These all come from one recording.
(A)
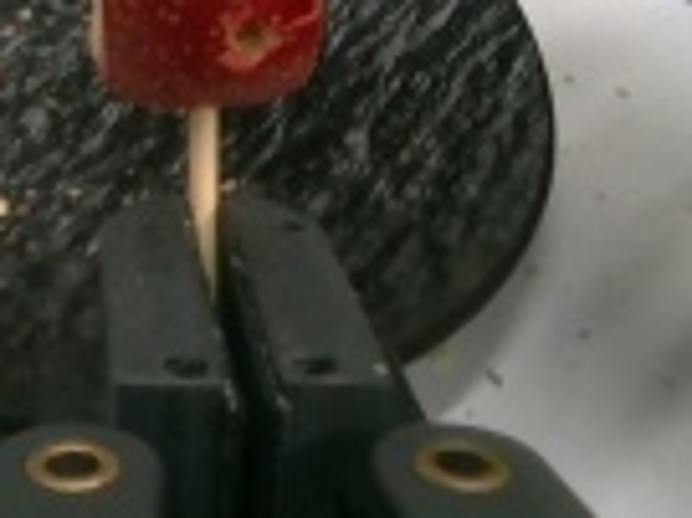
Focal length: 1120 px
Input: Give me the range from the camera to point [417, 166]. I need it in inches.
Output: Around 8.0 in.
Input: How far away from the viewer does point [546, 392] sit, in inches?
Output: Around 8.0 in.
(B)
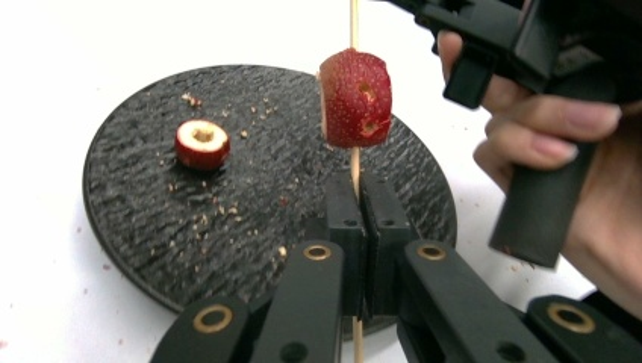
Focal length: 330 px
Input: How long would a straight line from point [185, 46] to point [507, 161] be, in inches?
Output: Around 10.9 in.
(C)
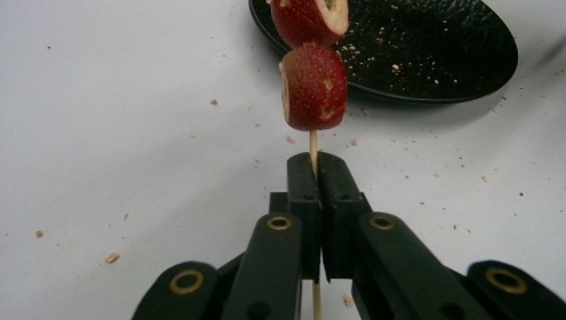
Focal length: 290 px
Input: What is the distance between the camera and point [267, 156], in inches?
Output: Around 6.4 in.
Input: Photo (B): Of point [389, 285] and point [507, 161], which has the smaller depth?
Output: Point [389, 285].
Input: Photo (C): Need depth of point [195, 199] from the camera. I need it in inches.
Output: Around 5.6 in.
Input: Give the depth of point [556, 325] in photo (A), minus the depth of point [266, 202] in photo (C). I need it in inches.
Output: 2.7 in.
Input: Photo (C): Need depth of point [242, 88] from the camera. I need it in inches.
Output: Around 7.5 in.
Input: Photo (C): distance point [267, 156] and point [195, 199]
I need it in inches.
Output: Around 1.8 in.
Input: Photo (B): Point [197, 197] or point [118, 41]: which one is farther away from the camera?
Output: Point [118, 41].
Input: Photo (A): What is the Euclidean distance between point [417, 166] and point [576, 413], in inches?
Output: Around 1.9 in.
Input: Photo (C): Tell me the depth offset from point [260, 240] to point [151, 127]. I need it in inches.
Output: Around 3.9 in.
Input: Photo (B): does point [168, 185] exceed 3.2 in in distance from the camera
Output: Yep.
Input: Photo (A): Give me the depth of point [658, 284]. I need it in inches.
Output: Around 9.2 in.
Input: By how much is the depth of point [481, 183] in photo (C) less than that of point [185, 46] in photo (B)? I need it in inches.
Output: 4.9 in.
